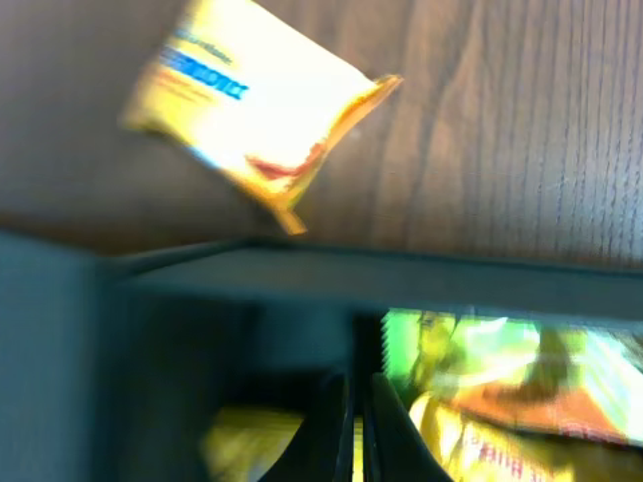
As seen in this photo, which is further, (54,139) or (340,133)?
(54,139)

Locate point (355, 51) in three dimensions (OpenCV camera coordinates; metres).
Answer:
(0.013, -0.070, 0.159)

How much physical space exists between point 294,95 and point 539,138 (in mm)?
87

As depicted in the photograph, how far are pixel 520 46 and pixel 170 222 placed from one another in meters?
0.14

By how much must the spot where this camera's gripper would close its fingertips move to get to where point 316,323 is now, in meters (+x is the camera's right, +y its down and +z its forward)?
(-0.008, -0.004, 0.062)

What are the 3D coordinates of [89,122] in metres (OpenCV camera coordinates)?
(-0.091, -0.047, 0.178)

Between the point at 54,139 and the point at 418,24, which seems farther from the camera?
the point at 54,139

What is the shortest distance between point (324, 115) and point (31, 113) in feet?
0.41

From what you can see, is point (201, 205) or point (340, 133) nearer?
point (340, 133)

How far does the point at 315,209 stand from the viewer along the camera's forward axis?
0.16 metres

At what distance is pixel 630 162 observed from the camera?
144 mm

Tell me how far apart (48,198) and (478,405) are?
7.05 inches

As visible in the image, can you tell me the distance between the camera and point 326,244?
163mm

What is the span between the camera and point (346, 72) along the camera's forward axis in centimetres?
13.9

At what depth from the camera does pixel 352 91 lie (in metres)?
0.14

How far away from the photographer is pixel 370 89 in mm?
138

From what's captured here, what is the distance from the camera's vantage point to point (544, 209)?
0.15m

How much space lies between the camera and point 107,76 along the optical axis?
6.92 inches

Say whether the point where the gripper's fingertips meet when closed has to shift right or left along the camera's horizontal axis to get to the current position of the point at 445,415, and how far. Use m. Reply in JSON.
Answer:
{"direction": "right", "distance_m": 0.032}

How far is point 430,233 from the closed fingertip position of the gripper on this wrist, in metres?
0.08

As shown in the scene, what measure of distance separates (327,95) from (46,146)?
12.0 centimetres

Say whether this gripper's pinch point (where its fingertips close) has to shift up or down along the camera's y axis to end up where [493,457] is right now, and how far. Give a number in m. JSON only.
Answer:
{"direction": "down", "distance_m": 0.032}

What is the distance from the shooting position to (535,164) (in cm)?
15.0

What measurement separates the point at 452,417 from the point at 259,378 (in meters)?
0.07

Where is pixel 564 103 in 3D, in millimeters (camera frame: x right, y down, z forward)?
(86, -49, 147)
